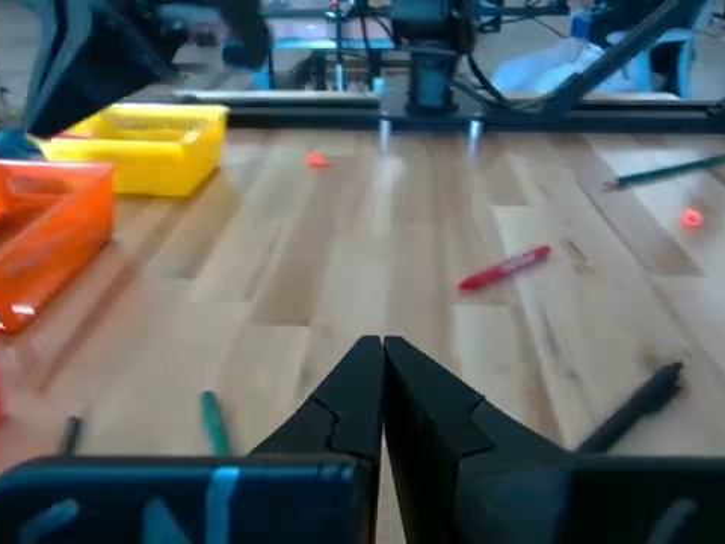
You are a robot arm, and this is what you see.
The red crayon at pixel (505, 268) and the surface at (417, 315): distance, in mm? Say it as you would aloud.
eighty-one millimetres
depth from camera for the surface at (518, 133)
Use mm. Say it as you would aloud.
five hundred eighty-one millimetres
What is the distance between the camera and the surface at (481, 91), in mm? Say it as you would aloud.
five hundred eighty-eight millimetres
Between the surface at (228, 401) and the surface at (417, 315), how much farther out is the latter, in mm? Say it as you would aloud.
fifty-nine millimetres
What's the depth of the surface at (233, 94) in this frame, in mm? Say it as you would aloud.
six hundred eighty-seven millimetres
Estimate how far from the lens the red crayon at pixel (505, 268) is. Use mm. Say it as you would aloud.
three hundred forty-six millimetres
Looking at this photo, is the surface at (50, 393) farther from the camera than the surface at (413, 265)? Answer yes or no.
no
